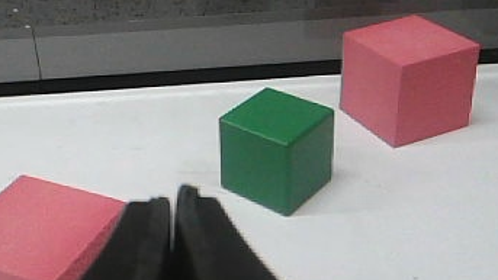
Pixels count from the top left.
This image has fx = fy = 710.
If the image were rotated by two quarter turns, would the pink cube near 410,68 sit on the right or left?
Left.
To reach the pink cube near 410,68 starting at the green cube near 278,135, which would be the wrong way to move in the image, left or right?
Left.
